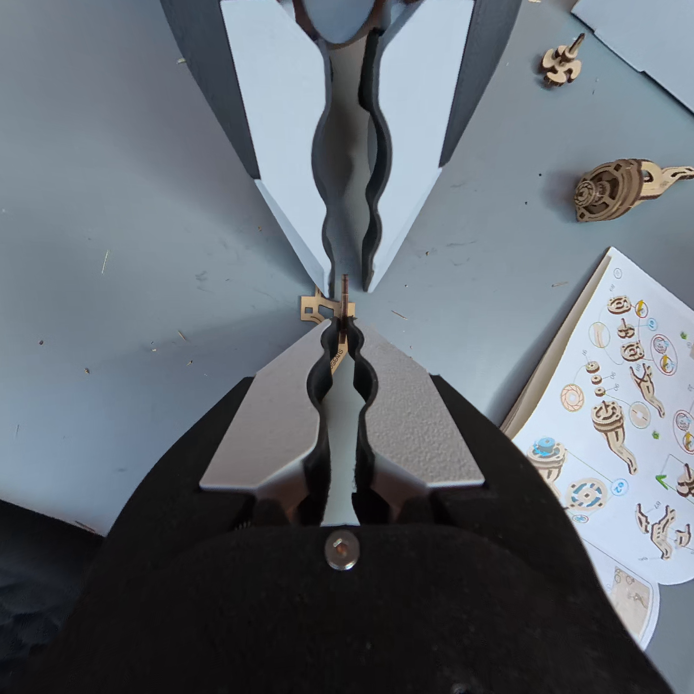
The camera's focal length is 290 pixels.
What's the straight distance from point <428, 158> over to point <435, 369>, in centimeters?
10.4 centimeters
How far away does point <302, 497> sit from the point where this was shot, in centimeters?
7.4 centimeters
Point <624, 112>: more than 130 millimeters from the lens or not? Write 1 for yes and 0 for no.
1
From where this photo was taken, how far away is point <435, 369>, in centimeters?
16.6 centimeters
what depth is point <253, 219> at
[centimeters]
15.4 centimeters
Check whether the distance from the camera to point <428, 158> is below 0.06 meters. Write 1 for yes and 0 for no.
0
